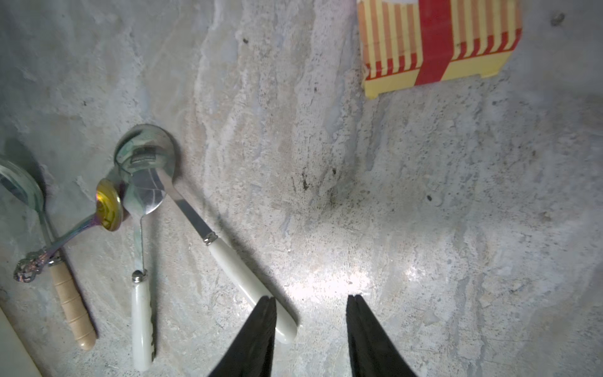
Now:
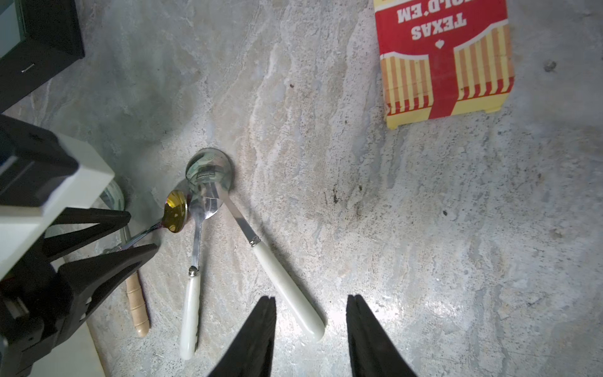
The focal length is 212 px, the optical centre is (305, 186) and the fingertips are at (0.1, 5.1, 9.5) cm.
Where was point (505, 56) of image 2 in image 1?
[512, 1]
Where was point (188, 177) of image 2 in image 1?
[119, 162]
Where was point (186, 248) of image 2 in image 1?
[129, 247]
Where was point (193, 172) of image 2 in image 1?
[126, 155]
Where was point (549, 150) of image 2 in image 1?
[546, 123]
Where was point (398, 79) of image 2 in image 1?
[379, 31]
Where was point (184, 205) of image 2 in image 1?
[116, 198]
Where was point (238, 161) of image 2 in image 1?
[184, 141]
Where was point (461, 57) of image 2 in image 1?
[459, 2]
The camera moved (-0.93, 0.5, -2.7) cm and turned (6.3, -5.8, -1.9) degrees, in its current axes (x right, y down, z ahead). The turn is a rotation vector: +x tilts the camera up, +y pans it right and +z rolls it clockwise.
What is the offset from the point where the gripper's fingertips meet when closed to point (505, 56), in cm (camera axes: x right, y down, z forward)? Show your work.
Match in image 1: (512, 1)
Lens distortion: small
With the camera's turn undone = (512, 1) rotated by (-6.3, 5.8, 1.9) degrees = (543, 29)
Parallax in x = 543 − 505 = 38 px
Pixels from centre = 543 − 305 = 238 px
Depth = (focal length × move right − pixels from centre × move ahead) ÷ parallax = (212 × (-0.93) − 238 × (-2.7)) ÷ 38 = (-197.16 − (-642.6)) ÷ 38 = 445.44 ÷ 38 = 11.7 cm
Right of the camera ≈ 11.1 cm
Down from the camera ≈ -6.7 cm
Offset = (right, down, depth) − fingertips = (11.1, -6.7, 11.7) − (0.1, 5.1, 9.5) = (11.0, -11.8, 2.2) cm
Between the fingers? no
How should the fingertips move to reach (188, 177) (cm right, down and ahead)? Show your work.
Match in image 1: (119, 162)
Lens distortion: small
With the camera's turn undone = (119, 162) rotated by (-6.3, 5.8, 1.9) degrees = (156, 181)
Parallax in x = 156 − 188 = -32 px
Pixels from centre = 156 − 305 = -149 px
Depth = (focal length × move right − pixels from centre × move ahead) ÷ parallax = (212 × (-0.93) − (-149) × (-2.7)) ÷ (-32) = (-197.16 − 402.3) ÷ (-32) = -599.46 ÷ (-32) = 18.7 cm
Right of the camera = (x − centre x) × depth ÷ focal length = (188 − 305) × 18.7 ÷ 212 = -10.3 cm
Down from the camera = (y − centre y) × depth ÷ focal length = (177 − 186) × 18.7 ÷ 212 = -0.8 cm
Offset = (right, down, depth) − fingertips = (-10.3, -0.8, 18.7) − (0.1, 5.1, 9.5) = (-10.4, -5.9, 9.2) cm
Between the fingers? no
